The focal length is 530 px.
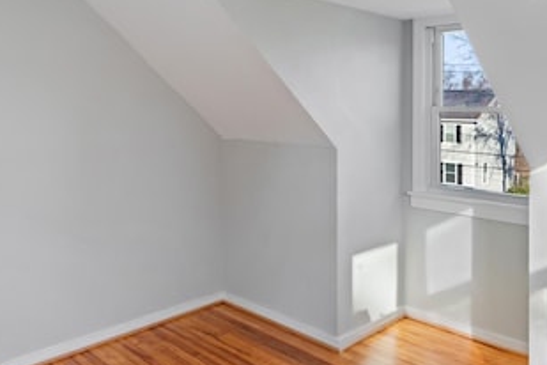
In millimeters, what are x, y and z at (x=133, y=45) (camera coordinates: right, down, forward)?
(-894, -875, 3228)

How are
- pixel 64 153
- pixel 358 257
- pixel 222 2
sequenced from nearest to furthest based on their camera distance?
pixel 222 2 < pixel 64 153 < pixel 358 257

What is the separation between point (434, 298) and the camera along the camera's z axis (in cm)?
390

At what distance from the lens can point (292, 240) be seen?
3.67 metres

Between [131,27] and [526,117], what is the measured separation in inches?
82.5

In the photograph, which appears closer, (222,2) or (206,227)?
(222,2)

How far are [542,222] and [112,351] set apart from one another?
7.89ft

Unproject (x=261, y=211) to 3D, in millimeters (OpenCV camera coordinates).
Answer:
(-108, 198, 3834)

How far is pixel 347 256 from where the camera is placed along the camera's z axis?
3512 mm

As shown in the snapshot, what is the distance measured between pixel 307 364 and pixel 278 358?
166 mm

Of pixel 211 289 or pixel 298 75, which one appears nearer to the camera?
pixel 298 75

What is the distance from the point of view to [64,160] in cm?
299

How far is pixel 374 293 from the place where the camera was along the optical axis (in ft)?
12.3

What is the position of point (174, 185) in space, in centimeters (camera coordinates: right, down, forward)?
(-71, 2, 368)

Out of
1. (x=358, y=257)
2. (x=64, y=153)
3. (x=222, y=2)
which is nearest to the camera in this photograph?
(x=222, y=2)

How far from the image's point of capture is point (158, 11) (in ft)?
9.13

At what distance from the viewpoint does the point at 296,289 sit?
12.1ft

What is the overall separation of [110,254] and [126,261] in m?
0.14

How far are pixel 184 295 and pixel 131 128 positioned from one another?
1.30 metres

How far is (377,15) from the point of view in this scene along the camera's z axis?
3.64m

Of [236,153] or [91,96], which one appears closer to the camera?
[91,96]

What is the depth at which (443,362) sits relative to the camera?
338 cm

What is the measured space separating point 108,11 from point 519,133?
2.22m
